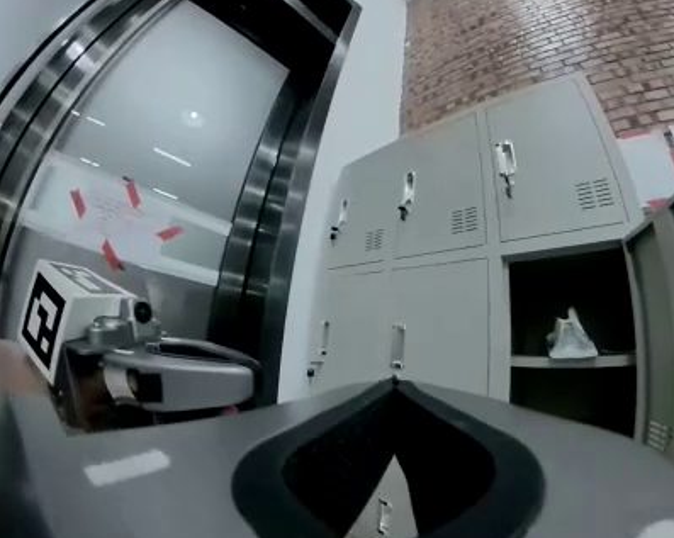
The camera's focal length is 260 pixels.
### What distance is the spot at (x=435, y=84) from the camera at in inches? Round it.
52

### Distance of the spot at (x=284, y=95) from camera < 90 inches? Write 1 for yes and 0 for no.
1

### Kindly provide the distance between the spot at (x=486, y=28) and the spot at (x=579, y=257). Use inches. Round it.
72

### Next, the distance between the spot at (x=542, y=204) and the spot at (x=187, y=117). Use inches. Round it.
48

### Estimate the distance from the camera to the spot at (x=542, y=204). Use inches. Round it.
16

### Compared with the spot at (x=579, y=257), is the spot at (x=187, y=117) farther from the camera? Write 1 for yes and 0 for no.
1

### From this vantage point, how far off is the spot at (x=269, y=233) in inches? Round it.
36

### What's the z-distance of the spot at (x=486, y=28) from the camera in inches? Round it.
44

